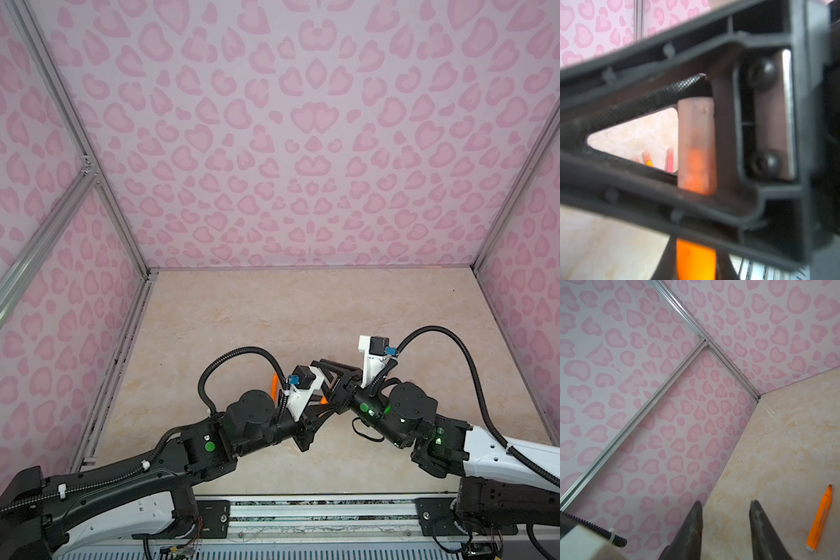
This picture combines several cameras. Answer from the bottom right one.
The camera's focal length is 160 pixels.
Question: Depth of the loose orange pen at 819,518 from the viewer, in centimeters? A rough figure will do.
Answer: 26

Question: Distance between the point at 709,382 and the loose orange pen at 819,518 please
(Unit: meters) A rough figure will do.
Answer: 0.65

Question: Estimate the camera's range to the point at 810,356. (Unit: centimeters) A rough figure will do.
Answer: 53

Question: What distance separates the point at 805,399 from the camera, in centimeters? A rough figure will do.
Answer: 51

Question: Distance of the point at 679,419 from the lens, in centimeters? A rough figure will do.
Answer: 72

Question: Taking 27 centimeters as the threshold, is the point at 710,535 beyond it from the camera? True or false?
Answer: true

